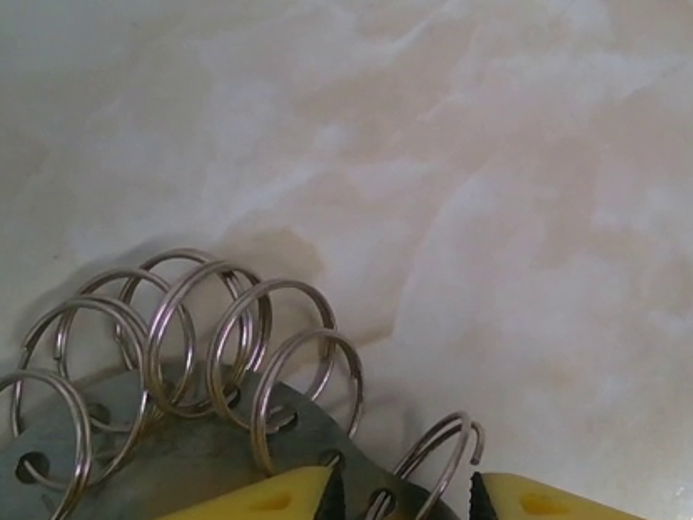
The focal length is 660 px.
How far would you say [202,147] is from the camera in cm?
11.0

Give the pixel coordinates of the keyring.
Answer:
(141, 437)

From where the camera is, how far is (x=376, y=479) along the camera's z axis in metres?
0.099

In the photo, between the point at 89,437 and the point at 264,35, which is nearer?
the point at 89,437

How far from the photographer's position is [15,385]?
0.320 ft

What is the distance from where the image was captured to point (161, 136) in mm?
110

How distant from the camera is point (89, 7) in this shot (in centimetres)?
11.4

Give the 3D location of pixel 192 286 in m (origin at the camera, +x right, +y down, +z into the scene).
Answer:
(-0.024, 0.004, 0.104)

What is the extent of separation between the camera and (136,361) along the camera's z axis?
10.0cm

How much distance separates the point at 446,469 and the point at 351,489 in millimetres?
16

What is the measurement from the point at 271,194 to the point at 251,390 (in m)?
0.032

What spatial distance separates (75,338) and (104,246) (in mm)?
14

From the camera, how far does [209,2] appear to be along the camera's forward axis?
0.117 m

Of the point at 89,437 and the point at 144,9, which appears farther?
the point at 144,9

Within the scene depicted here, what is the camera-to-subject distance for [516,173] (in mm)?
117

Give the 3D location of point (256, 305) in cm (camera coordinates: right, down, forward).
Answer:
(-1.4, 0.7, 10.4)
